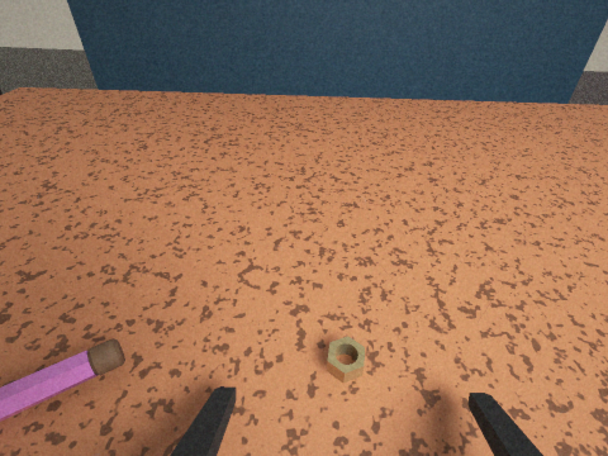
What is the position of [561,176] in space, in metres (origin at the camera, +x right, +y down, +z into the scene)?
(0.198, -0.039, 0.239)

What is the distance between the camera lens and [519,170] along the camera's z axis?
9.72 inches

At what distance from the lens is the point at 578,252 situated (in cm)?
16.9

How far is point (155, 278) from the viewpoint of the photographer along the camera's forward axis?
0.514 ft

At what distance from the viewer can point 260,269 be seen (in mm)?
161

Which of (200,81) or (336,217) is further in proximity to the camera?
(200,81)

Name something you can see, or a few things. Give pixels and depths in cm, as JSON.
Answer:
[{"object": "pencil", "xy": [19, 395], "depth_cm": 10.6}, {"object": "nut", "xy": [350, 350], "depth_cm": 12.2}]

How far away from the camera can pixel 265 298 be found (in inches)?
5.76

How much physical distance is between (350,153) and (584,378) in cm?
20.1

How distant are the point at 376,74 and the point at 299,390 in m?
0.535

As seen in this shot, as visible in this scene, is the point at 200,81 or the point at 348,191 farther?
the point at 200,81

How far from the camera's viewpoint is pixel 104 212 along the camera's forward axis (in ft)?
0.650

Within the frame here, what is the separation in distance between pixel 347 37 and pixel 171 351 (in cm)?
51.9

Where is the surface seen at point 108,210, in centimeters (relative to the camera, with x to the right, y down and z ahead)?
(-11.0, -1.0, 19.9)

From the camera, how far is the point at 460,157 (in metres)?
0.264

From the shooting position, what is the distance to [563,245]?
17.5cm

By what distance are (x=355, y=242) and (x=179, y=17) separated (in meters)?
0.485

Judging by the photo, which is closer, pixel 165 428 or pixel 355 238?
pixel 165 428
